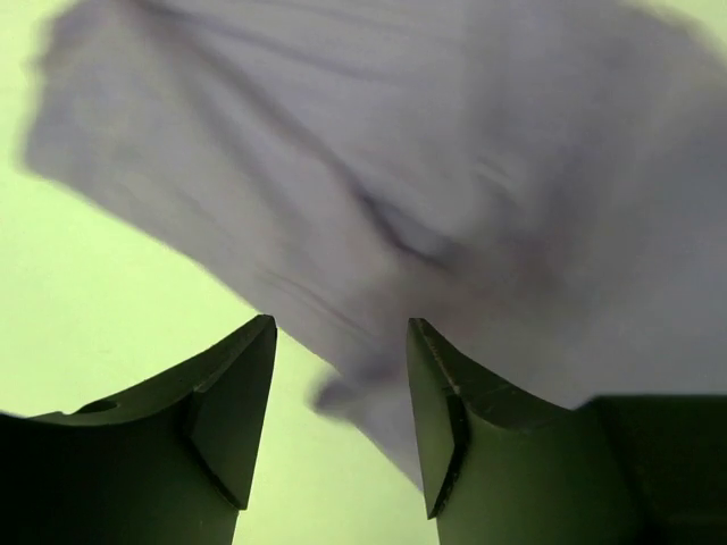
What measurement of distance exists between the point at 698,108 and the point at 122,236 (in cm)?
28.9

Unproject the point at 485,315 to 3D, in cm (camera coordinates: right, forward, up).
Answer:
(6.6, 22.4, -1.9)

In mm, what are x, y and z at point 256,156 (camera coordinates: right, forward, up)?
(-49, 223, 60)

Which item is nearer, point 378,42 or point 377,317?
point 378,42

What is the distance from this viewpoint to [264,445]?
29.7cm

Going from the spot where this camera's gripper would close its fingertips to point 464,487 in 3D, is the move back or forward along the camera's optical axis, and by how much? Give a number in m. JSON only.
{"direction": "back", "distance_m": 0.079}

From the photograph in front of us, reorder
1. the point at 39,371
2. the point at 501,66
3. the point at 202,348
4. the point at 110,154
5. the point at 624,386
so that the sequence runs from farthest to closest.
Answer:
the point at 39,371 → the point at 202,348 → the point at 110,154 → the point at 624,386 → the point at 501,66

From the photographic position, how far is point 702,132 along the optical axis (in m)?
0.173

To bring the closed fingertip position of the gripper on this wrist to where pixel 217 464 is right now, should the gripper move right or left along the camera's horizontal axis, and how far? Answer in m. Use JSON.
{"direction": "left", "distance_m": 0.023}

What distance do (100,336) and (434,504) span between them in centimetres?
27.7

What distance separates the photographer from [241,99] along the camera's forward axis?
0.703 ft

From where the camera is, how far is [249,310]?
0.850 ft

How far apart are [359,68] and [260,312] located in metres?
0.140

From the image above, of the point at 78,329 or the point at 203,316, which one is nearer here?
the point at 203,316

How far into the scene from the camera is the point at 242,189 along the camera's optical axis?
0.232 meters

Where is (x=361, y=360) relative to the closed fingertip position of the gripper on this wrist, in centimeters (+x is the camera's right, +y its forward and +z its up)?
(0.9, 10.3, -3.0)

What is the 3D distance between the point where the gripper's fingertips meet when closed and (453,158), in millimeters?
100

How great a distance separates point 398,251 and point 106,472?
181 millimetres

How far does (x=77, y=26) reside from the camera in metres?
0.221

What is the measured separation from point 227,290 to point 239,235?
35mm

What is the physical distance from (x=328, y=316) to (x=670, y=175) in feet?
0.560

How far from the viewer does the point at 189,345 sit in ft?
0.920

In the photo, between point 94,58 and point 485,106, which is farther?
point 94,58

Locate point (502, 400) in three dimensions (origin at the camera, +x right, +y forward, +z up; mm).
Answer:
(26, 78, -22)

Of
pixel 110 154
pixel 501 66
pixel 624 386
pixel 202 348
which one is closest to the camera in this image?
pixel 501 66

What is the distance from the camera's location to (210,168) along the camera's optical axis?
0.232m

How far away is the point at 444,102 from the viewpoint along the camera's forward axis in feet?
0.631
